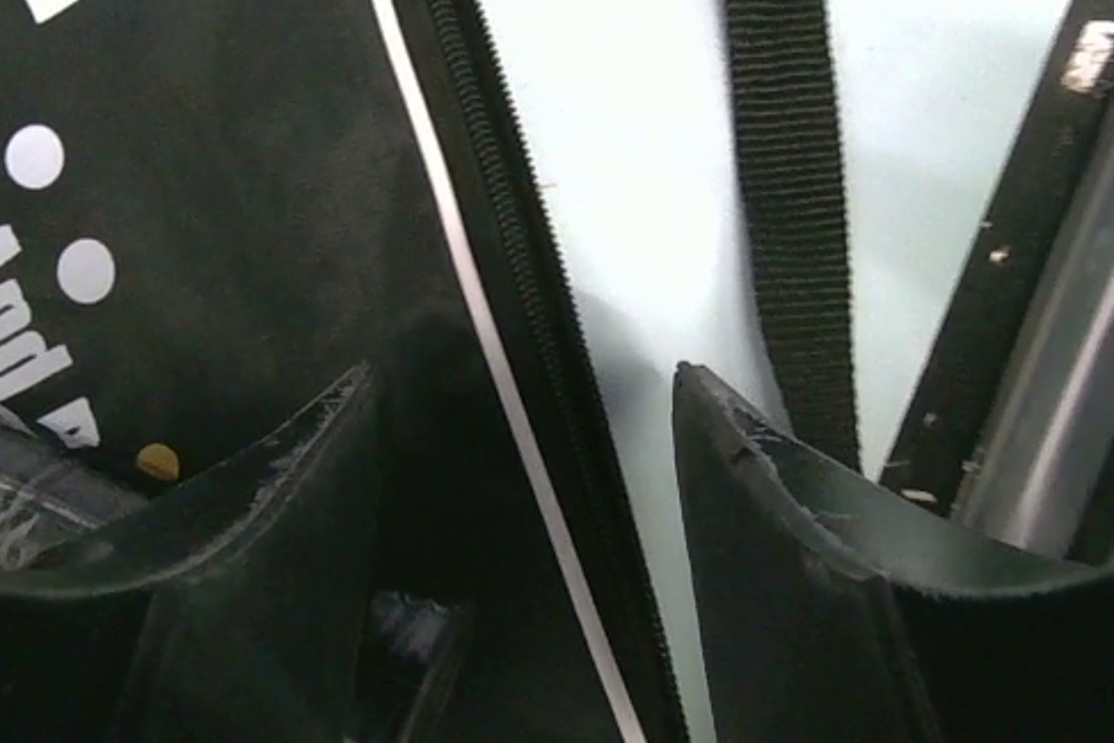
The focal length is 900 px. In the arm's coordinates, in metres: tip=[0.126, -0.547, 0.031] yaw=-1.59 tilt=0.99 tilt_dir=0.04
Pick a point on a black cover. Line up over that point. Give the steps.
Black cover: at (191, 92)
Spot straight below the gripper: (533, 389)
Error right in the picture ≈ -0.064 m
Error up in the picture ≈ 0.056 m
Picture right, in the arm's axes = (cos(yaw), sin(yaw)) = (cos(-1.59), sin(-1.59)) = (-0.019, -1.000)
Picture up, in the arm's axes = (-sin(yaw), cos(yaw)) = (1.000, -0.019)
Move = error right × picture right + error up × picture up = -0.064 × (-0.019, -1.000) + 0.056 × (1.000, -0.019) = (0.057, 0.063) m
New position = tip + move = (0.126, -0.547) + (0.057, 0.063) = (0.183, -0.484) m
Distance to move = √(0.057² + 0.063²) = 0.085 m
Lined up to begin with (within 0.02 m)? 0.085 ≥ 0.02, so no
